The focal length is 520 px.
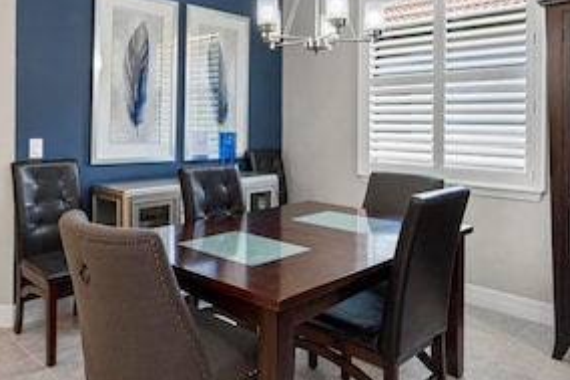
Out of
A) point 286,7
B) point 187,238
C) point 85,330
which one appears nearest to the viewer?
point 85,330

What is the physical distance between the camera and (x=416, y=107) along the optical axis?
12.8ft

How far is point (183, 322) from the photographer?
5.26 ft

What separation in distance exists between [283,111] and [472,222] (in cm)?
193

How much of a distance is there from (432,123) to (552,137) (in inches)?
40.4

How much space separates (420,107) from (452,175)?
546 millimetres

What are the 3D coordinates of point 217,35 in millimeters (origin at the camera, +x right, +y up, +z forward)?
(-572, 1307, 4160)

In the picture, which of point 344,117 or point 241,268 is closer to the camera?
point 241,268

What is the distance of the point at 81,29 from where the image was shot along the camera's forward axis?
331cm

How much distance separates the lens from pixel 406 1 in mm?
3844

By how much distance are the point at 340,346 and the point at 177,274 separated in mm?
724

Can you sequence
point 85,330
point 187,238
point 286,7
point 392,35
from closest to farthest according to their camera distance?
point 85,330, point 187,238, point 392,35, point 286,7

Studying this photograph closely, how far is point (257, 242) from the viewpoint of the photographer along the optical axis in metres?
2.27

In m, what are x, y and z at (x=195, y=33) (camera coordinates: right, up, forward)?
(-0.73, 1.27, 3.99)

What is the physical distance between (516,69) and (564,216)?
3.34 ft

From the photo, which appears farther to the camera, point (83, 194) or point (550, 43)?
point (83, 194)

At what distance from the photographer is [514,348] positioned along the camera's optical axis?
124 inches

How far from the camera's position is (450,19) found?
3.63m

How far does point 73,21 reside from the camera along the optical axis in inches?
129

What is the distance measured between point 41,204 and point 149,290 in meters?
1.94

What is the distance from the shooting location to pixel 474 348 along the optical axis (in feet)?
10.3

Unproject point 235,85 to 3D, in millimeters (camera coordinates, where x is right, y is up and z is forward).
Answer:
(-437, 921, 4369)
